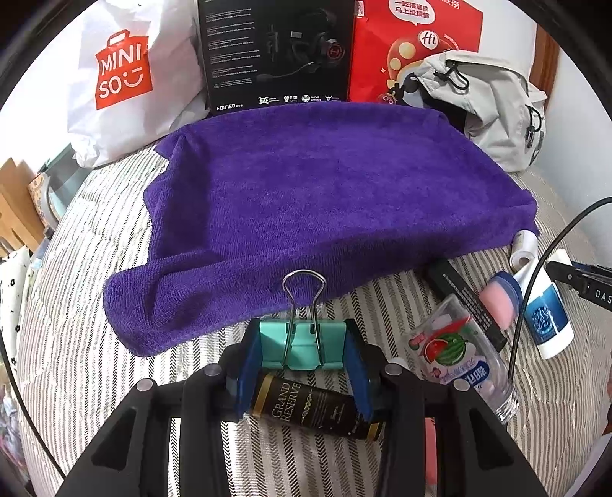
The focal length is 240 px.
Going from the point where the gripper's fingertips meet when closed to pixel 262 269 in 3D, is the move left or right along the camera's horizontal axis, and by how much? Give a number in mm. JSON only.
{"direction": "left", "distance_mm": 18}

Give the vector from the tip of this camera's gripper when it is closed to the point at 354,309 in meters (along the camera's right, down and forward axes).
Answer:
(0.030, -0.009, 0.003)

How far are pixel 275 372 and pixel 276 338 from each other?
22 millimetres

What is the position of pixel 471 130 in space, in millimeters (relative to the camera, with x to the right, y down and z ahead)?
(252, -202, 239)

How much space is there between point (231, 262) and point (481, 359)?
0.129 meters

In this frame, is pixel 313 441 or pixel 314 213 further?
pixel 314 213

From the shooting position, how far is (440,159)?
227 mm

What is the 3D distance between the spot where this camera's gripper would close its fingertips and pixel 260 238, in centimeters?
6.5

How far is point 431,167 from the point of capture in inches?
8.38

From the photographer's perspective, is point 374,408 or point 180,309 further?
point 180,309

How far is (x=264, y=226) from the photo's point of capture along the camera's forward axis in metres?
0.162

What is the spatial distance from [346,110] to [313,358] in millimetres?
269

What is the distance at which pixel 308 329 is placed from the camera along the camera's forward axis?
108 millimetres

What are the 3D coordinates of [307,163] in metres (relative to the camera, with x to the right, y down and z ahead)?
(0.005, -0.095, 0.205)

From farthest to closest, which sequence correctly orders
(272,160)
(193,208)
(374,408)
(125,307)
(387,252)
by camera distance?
(272,160) > (193,208) > (387,252) > (125,307) > (374,408)

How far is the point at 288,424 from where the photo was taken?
9.2 centimetres

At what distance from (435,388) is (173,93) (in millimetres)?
382

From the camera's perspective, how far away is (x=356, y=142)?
23.2cm

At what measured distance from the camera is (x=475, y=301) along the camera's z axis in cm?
12.1

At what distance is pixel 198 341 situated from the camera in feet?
0.397

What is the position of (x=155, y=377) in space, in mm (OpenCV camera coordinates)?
(-87, 66, 107)

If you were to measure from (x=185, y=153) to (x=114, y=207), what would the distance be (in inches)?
4.25

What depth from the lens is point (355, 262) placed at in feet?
0.380

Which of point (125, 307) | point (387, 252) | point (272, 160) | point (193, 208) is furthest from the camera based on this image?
point (272, 160)

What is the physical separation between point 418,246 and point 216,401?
0.412 ft

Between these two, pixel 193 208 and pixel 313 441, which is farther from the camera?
pixel 193 208

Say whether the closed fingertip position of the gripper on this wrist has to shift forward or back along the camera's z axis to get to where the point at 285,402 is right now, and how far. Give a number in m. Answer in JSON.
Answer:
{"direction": "back", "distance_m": 0.034}
